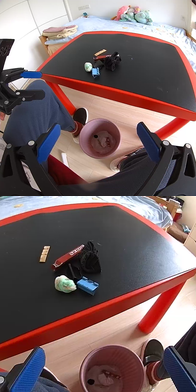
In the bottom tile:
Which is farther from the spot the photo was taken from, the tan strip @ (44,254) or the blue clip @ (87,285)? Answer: I'd go with the tan strip.
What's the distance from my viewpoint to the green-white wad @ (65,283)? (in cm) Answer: 23.0 centimetres.
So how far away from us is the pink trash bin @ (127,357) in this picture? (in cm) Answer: The depth is 49.8 centimetres.
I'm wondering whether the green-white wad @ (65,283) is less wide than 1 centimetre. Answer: nope
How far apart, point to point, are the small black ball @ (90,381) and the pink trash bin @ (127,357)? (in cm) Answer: Approximately 20.6 centimetres.
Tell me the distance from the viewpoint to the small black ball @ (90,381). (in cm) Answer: Roughly 56.2 centimetres from the viewpoint.
